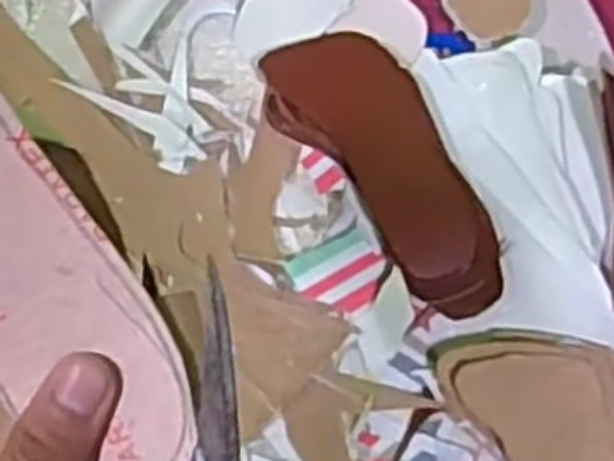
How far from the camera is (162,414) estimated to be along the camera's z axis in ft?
0.959

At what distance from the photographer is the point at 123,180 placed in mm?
696

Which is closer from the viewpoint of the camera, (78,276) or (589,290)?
(78,276)

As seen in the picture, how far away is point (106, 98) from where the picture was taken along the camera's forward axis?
711mm

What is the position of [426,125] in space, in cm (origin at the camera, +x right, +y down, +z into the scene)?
(7.3, -6.5, 70.0)

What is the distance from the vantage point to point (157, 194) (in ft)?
2.283

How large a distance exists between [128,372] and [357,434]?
0.398m

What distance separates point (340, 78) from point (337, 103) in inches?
0.65

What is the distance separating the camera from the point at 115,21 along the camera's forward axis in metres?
0.717

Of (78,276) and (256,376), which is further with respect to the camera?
(256,376)

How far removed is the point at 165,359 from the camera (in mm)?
291

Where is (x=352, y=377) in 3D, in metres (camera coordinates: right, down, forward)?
(0.026, 0.086, 0.679)

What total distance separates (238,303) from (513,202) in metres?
0.177

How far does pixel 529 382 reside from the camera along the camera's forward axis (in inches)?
25.63

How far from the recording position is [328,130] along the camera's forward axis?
70.1cm

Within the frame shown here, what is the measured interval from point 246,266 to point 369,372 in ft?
0.314

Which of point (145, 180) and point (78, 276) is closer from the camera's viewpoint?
point (78, 276)

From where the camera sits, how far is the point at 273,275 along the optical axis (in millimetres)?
689

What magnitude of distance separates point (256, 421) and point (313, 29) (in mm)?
252

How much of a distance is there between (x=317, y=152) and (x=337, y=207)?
4.0 cm

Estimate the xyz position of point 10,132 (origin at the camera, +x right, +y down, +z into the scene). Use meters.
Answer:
(-0.072, -0.024, 0.266)
